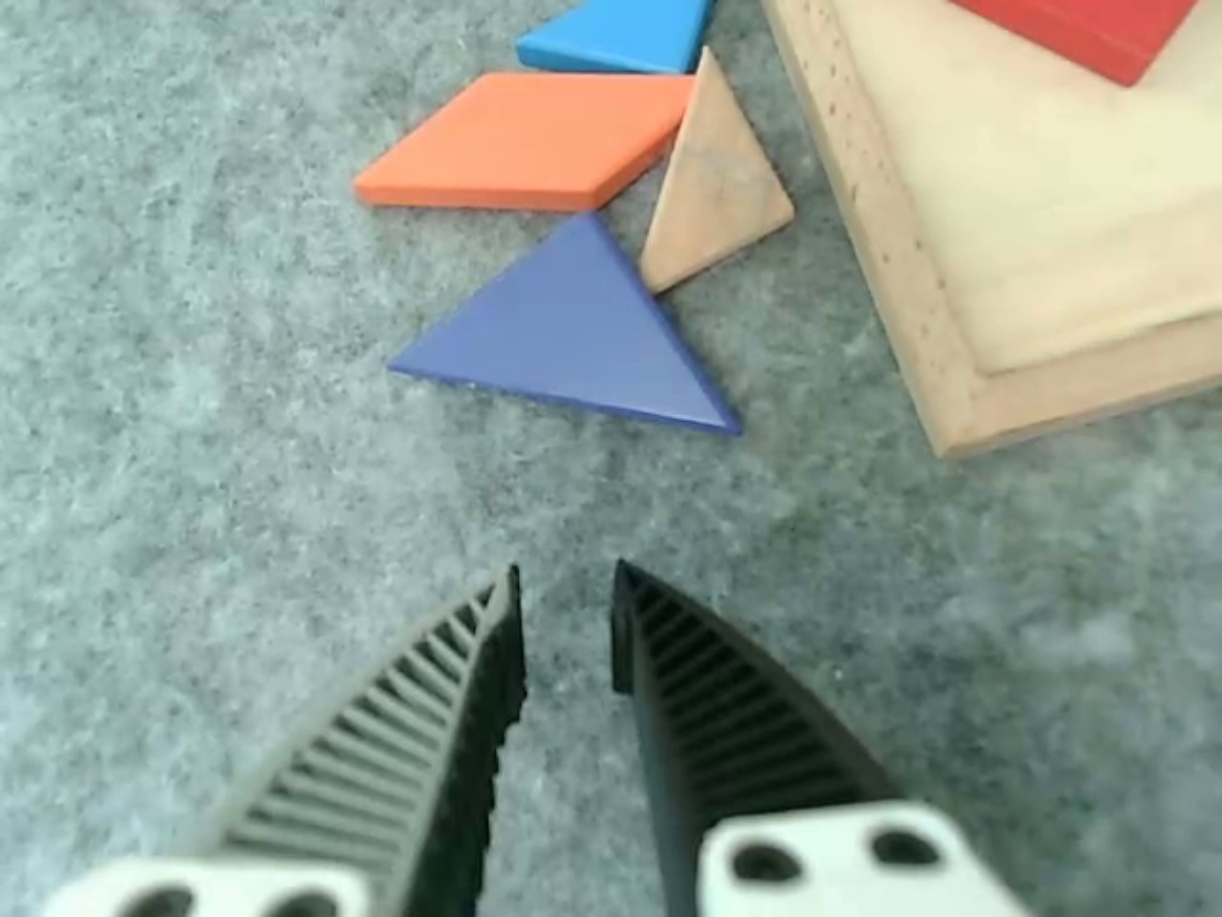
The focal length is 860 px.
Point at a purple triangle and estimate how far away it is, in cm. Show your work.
Pixel: (564, 335)
Edge pixels: (563, 403), (596, 215)
Apparent span = √((596 − 563)² + (403 − 215)²) = 191 px
Real span ≈ 3.4 cm
Depth = focal length × real span ÷ apparent span = 860 × 3.4 ÷ 191 = 15.3 cm
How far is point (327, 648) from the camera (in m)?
0.159
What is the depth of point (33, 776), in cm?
16.3
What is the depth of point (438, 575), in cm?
15.9
